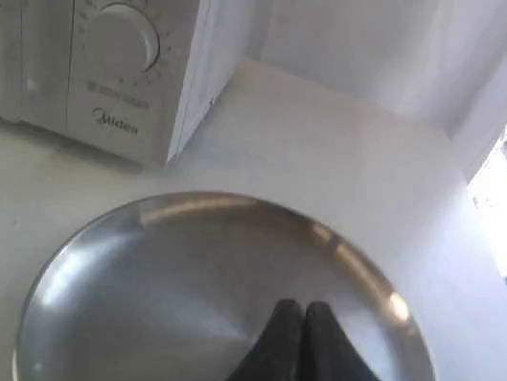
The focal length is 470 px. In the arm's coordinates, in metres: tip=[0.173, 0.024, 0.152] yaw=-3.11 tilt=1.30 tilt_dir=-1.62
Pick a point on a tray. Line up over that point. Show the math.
Tray: pixel (144, 289)
Going straight down, the gripper lands: below the image
Gap right in the image ~ -0.060 m
Gap up in the image ~ 0.138 m
Image right, in the arm's axes = (cos(yaw), sin(yaw)) = (cos(-3.11), sin(-3.11)) = (-1.000, -0.032)
Image up, in the arm's axes = (-sin(yaw), cos(yaw)) = (0.032, -1.000)
Move = gap right * image right + gap up * image up = -0.060 * (-1.000, -0.032) + 0.138 * (0.032, -1.000) = (0.064, -0.136) m
Target = tip + move = (0.173, 0.024) + (0.064, -0.136) = (0.237, -0.112) m
Distance to move = sqrt(0.064**2 + (-0.136)**2) = 0.150 m
Lined up to begin with (within 0.02 m)? 0.150 >= 0.02, so no
